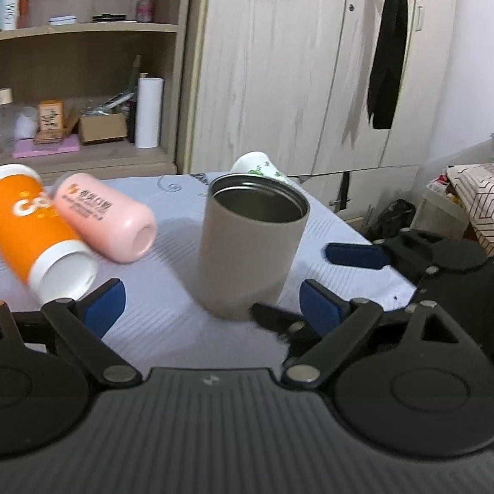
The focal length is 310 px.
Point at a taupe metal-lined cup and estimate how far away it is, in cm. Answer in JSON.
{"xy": [236, 232], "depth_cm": 19.7}
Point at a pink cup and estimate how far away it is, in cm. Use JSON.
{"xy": [117, 226], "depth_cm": 25.8}
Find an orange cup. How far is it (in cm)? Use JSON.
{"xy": [11, 207], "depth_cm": 22.3}
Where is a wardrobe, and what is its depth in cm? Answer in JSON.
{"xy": [276, 78], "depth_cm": 66.4}
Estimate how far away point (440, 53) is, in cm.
86.5
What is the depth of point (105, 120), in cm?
73.4
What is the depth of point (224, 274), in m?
0.218
